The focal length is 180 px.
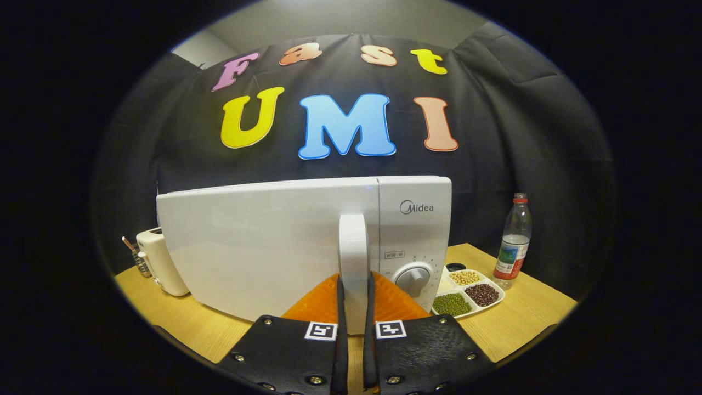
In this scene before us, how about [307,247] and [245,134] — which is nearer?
[307,247]

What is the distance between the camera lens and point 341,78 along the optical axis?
1.856 feet

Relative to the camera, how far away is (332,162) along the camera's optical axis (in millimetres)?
575

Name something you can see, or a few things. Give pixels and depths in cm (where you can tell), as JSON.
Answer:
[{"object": "white divided tray", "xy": [468, 293], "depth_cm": 24.2}, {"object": "wooden table", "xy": [527, 323]}, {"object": "white toaster", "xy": [159, 263]}, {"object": "clear water bottle", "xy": [513, 241]}, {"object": "round dial", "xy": [413, 278], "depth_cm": 14.6}, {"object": "white microwave", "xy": [263, 241], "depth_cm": 14.0}]

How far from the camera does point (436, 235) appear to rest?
0.148 metres

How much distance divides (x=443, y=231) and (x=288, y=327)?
0.147 meters

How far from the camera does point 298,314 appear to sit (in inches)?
3.14

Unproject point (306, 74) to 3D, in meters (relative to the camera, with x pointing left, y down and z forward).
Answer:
(0.216, -0.643, 0.558)

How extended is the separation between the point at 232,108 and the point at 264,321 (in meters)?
0.892

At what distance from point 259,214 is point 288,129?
559 mm

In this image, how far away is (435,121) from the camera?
589 millimetres

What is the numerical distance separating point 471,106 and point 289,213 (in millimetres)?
894

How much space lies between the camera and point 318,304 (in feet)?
0.303

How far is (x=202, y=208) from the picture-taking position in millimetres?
134

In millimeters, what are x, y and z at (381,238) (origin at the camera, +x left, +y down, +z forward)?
(-20, 33, 145)

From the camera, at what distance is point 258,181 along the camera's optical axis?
1.857ft

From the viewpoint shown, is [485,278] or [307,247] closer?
[307,247]

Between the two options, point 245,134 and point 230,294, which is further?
point 245,134
